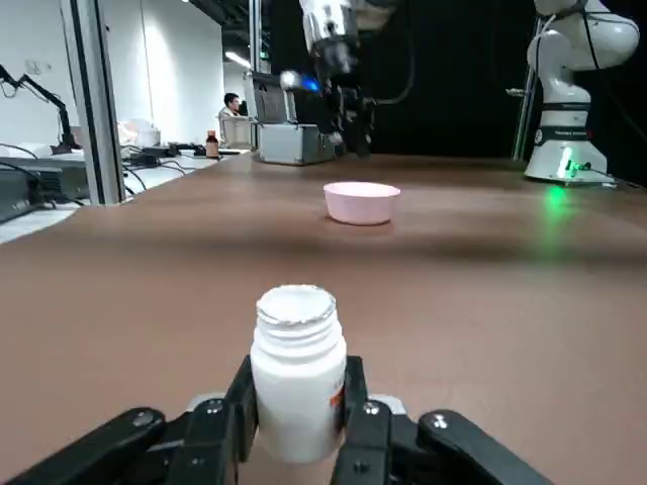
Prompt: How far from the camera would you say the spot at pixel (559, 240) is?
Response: The spot at pixel (559, 240) sits about 0.539m away.

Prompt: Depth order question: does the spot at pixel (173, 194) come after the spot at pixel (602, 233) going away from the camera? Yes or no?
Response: yes

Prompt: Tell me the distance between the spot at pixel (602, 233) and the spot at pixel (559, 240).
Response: My estimate is 0.097m.

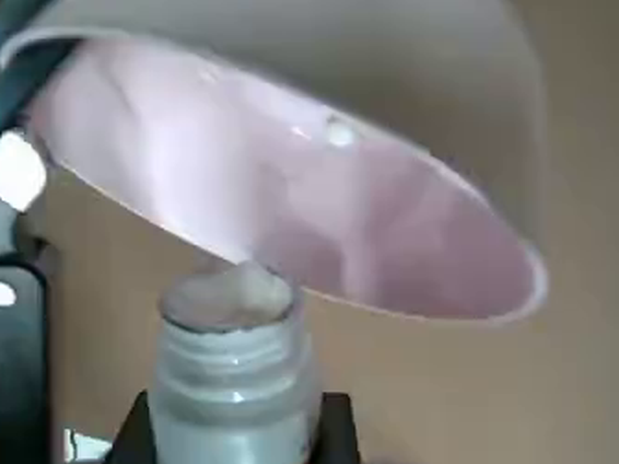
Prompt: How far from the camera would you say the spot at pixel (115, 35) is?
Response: The spot at pixel (115, 35) sits about 0.090m away.

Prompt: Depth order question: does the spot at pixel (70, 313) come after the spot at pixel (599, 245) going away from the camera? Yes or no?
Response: yes

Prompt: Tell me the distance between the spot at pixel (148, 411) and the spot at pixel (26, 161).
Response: My estimate is 0.054m.

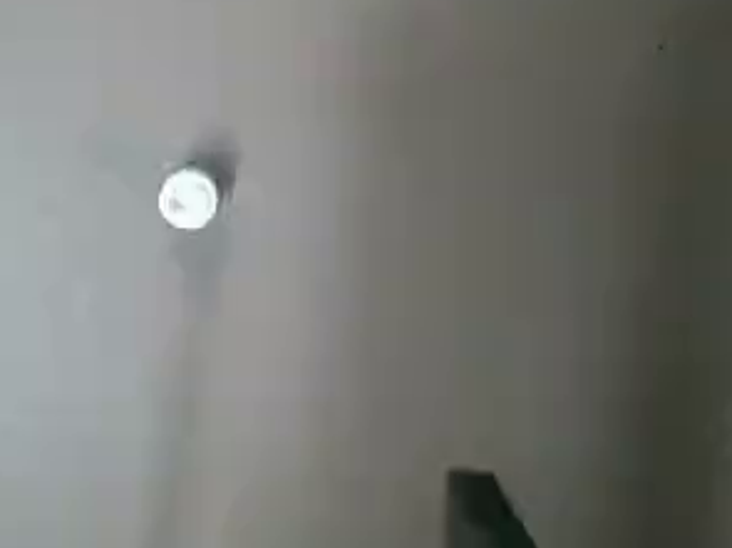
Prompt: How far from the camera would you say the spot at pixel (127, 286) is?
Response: The spot at pixel (127, 286) sits about 0.597m away.

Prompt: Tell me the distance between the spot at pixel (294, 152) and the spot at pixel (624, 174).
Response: My estimate is 0.206m.

